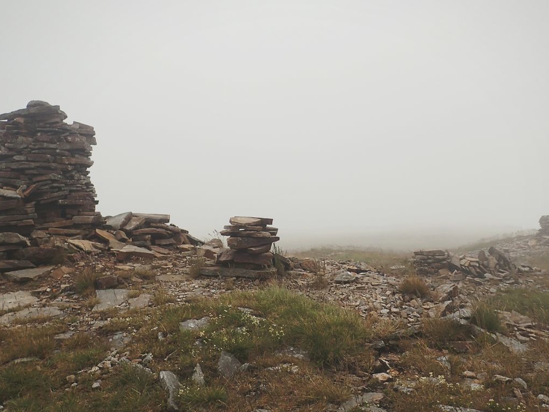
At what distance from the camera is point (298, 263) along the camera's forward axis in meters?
13.5

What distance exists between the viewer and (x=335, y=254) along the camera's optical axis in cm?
2498

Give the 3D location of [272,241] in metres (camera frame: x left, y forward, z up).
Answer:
(0.04, 11.61, -1.33)

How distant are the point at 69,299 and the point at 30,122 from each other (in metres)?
10.4

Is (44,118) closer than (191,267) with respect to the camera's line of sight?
No

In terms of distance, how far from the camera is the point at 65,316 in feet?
26.0

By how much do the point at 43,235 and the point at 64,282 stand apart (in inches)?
146

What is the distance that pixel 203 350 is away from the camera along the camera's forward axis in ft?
19.3

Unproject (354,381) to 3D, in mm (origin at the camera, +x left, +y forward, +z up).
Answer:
(-1342, 5155, -2880)

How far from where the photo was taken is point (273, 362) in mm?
5627

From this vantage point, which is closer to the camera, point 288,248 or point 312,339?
point 312,339

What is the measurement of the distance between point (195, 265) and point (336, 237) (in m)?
69.4

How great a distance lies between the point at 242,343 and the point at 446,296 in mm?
6722

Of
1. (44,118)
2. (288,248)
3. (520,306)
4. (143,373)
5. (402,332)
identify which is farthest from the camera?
(288,248)

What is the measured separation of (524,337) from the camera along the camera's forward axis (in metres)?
6.79

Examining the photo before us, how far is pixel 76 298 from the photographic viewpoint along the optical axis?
9.24m

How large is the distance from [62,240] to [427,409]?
1374cm

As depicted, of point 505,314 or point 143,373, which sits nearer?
point 143,373

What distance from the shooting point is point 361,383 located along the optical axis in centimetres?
511

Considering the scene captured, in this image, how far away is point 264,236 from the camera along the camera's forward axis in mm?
11526

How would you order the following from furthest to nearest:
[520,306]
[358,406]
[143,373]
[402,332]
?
[520,306] > [402,332] > [143,373] > [358,406]

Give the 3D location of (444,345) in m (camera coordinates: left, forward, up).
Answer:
(-3.45, 6.17, -2.80)

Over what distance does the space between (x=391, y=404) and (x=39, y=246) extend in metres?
12.9
